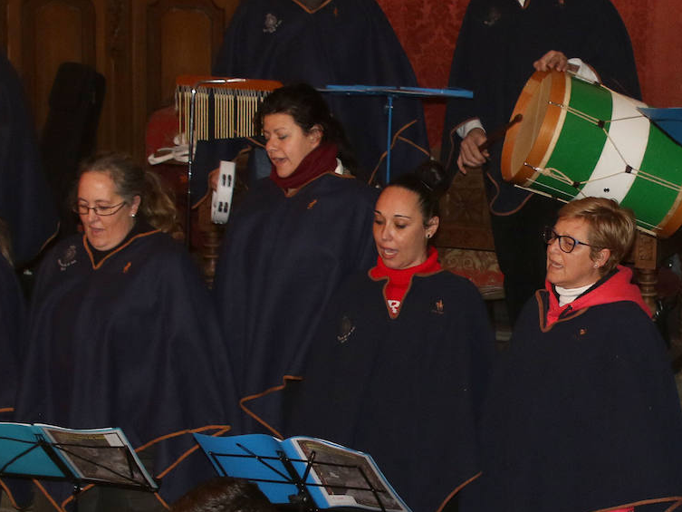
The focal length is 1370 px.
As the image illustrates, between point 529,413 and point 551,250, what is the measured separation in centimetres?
44

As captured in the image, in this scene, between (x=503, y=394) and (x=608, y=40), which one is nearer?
(x=503, y=394)

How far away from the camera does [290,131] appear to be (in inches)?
168

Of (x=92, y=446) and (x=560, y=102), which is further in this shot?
(x=560, y=102)

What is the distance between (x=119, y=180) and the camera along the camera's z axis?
13.6ft

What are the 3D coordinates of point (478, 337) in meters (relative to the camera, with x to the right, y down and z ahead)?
(0.39, 0.23, 3.82)

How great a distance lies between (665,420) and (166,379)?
1.50 meters

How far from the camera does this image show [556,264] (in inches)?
142

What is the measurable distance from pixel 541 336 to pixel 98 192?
140cm

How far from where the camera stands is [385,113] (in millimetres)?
5279

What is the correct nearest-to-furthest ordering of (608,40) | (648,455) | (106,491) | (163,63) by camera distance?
(648,455) < (106,491) < (608,40) < (163,63)

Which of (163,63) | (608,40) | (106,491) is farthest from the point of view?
(163,63)

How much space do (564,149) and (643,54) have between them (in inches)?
113

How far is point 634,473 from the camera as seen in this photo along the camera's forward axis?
354 cm

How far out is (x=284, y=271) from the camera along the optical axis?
4300mm

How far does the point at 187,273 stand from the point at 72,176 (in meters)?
2.81

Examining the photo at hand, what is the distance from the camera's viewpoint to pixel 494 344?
3903mm

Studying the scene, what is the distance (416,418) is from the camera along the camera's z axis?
3.79 m

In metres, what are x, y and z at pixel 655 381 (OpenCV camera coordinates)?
(0.83, 0.33, 3.56)

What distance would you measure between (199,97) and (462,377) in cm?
159

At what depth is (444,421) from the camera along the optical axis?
12.4 ft

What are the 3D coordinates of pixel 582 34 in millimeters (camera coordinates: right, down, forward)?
(892, -816, 4983)
